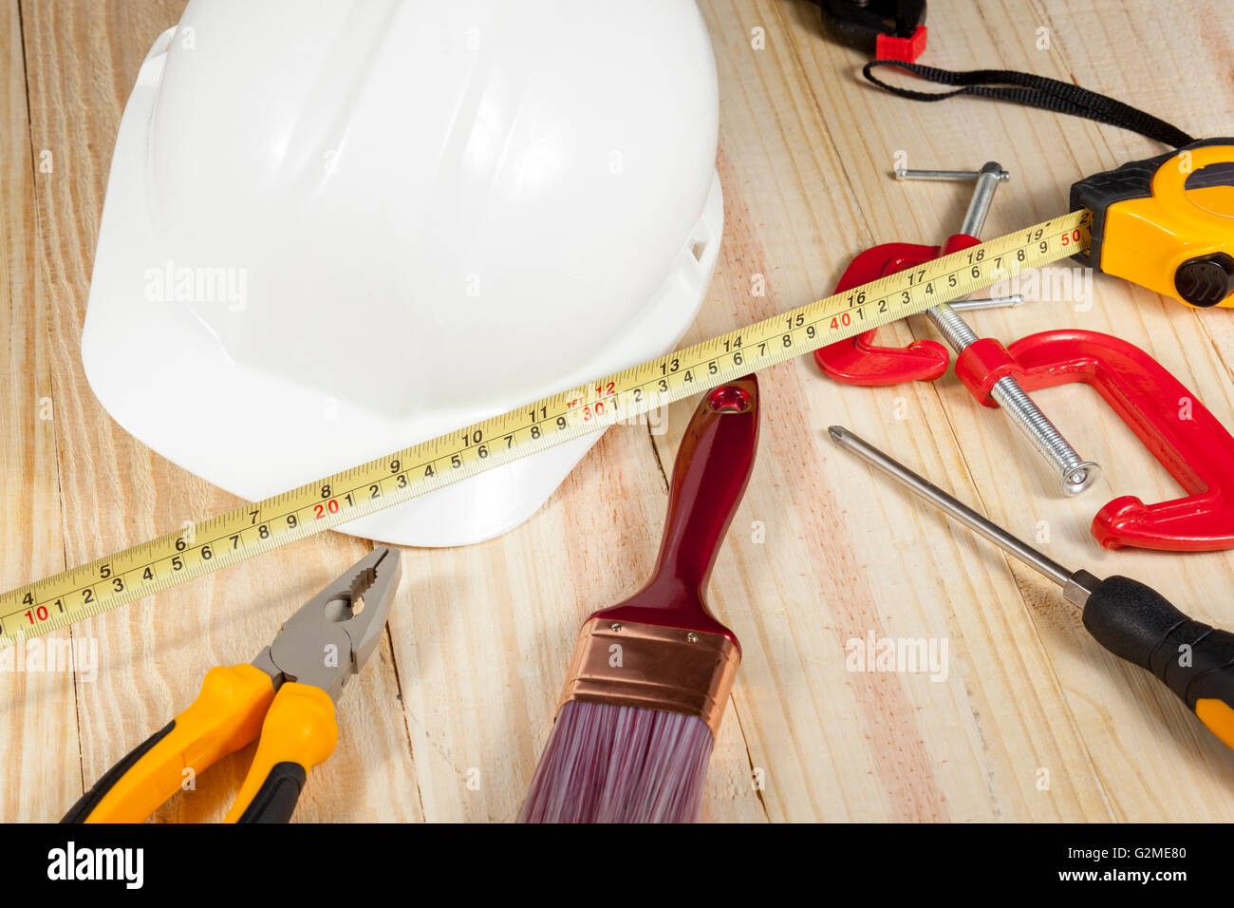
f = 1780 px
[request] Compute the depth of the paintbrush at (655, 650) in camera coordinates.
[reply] 59.3 cm
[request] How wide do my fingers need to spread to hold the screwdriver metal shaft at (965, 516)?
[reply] 0.6 cm
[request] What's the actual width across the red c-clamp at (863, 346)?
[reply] 5.8 cm
